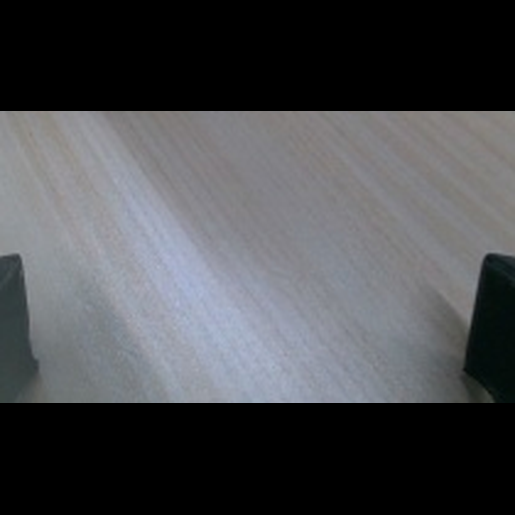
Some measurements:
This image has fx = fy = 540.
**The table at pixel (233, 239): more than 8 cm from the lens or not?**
Yep

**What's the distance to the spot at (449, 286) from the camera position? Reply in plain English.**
About 13.9 cm.

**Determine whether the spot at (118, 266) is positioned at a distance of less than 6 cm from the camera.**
Nope

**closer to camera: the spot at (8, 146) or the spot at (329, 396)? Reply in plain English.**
The spot at (329, 396) is closest.

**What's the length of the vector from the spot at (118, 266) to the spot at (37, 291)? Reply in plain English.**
~2.2 cm

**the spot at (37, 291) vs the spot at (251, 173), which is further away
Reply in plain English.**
The spot at (251, 173) is the farther one.

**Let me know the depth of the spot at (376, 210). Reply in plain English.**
That's 14.9 cm.

